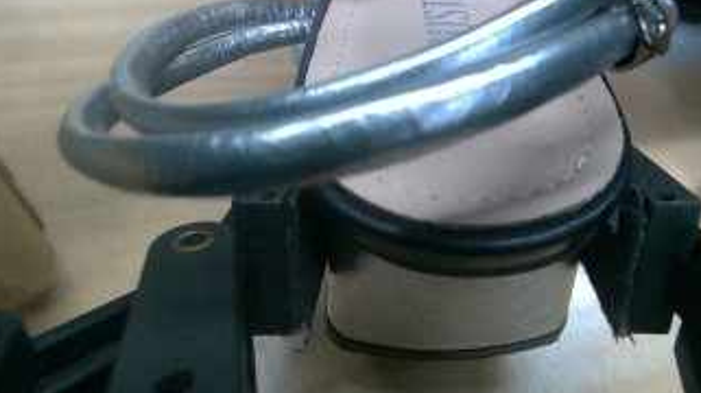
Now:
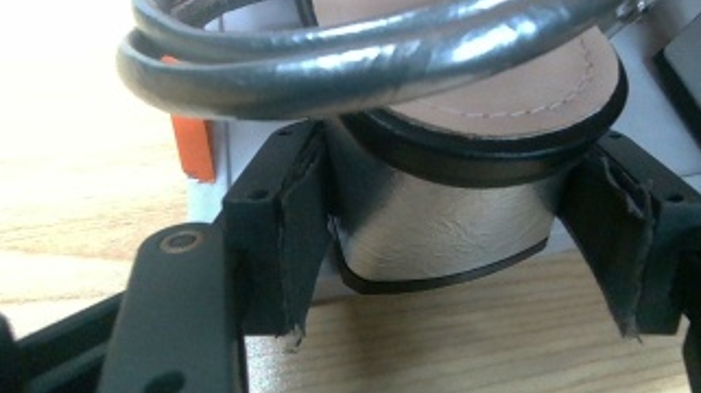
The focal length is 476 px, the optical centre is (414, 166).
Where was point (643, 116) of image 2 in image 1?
out of view
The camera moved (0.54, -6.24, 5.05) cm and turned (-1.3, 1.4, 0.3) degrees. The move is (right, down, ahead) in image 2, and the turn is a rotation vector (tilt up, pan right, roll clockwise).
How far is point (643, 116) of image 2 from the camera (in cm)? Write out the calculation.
Same point in image 1: out of view, so can't triangulate
Depth ≈ 14.9 cm
